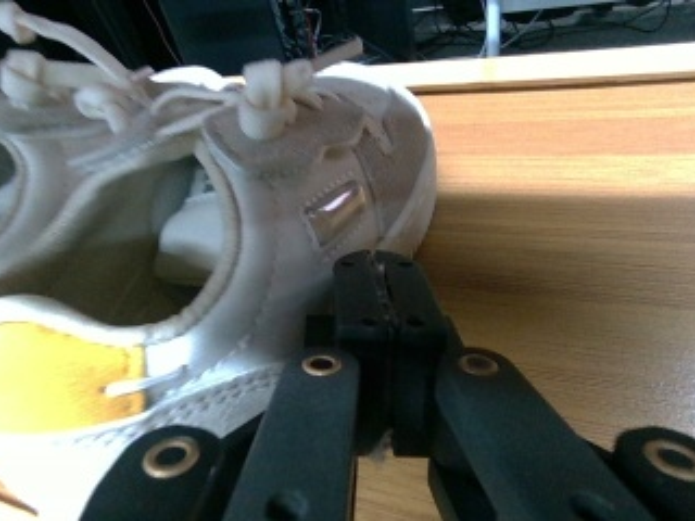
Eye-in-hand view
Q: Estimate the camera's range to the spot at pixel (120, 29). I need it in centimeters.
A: 127.4 cm
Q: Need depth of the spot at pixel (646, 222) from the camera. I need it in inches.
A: 5.4 in
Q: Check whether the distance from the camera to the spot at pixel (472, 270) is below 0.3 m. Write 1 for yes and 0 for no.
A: 1
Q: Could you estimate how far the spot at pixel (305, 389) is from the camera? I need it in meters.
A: 0.064 m
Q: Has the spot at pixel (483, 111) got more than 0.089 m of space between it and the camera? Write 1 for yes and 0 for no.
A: 1
